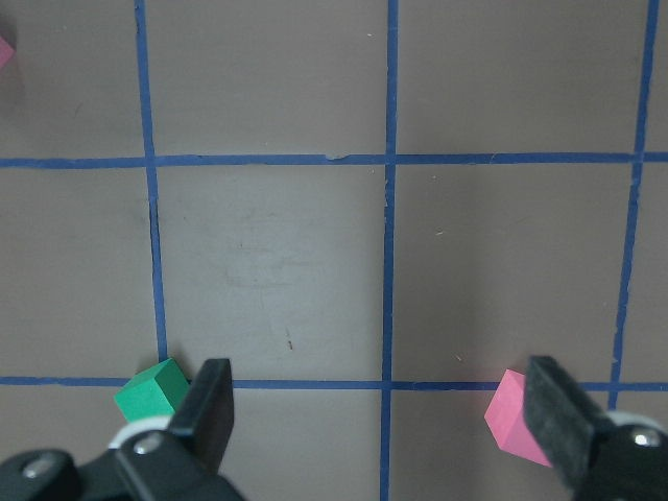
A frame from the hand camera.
In this picture, how far from the camera is the spot at pixel 599,193 (inches)? A rough figure will do. Answer in JSON. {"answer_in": 19}
In this picture, how far from the camera is the spot at pixel 264,219 (inches)? A rough figure will do. Answer in JSON. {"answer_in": 19}
In this picture, how far from the camera is the spot at pixel 249,260 (inches)? A rough figure will do. Answer in JSON. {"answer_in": 20}
In this picture, how far from the camera is the spot at pixel 39,168 (inches)? A rough figure will do. Answer in JSON. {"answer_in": 19}
In this picture, how far from the camera is the spot at pixel 607,259 (inches)? A rough figure will do. Answer in JSON. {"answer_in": 19}
